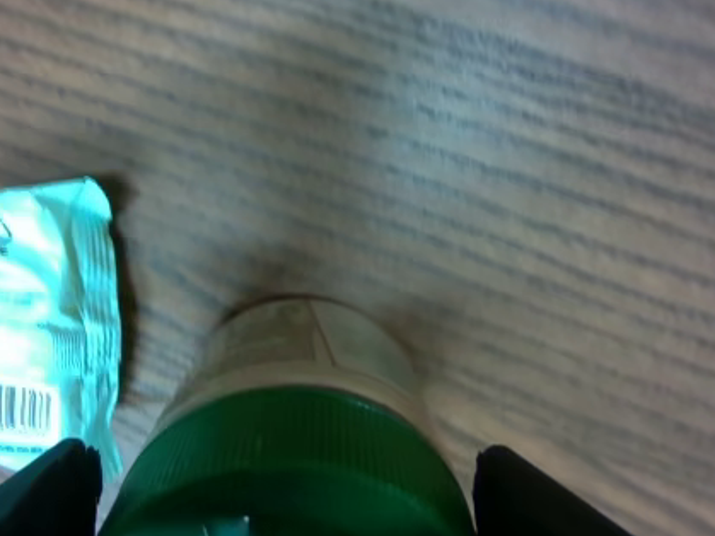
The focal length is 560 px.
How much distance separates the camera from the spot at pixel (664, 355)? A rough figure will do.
approx. 17 cm
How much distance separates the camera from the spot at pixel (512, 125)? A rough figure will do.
approx. 15 cm
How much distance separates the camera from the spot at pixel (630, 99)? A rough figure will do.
approx. 15 cm
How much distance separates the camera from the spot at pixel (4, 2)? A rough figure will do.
approx. 13 cm
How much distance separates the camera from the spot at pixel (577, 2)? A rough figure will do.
approx. 15 cm
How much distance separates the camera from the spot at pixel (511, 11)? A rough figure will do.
approx. 14 cm
